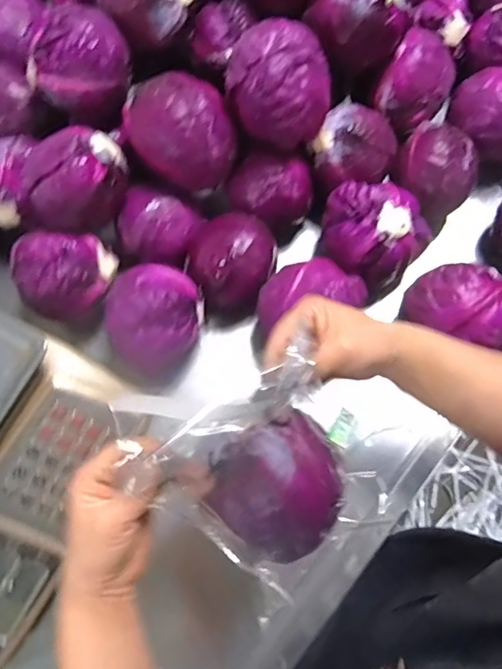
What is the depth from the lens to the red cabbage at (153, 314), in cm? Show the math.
Edges: (153, 263), (153, 378)
Physical size parallel to the image plane ≈ 12.2 cm
Apparent size = 378 − 263 = 115 px
Focal length ≈ 480 px
Depth = focal length × physical size / apparent size = 480 × 12.2 / 115 = 50.9 cm
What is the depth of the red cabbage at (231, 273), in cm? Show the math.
Edges: (231, 212), (231, 321)
Physical size parallel to the image plane ≈ 12.1 cm
Apparent size = 321 − 212 = 109 px
Depth = focal length × physical size / apparent size = 480 × 12.1 / 109 = 53.3 cm
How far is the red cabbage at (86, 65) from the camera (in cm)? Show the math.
Edges: (83, 4), (83, 124)
Physical size parallel to the image plane ≈ 12.2 cm
Apparent size = 124 − 4 = 120 px
Depth = focal length × physical size / apparent size = 480 × 12.2 / 120 = 48.8 cm
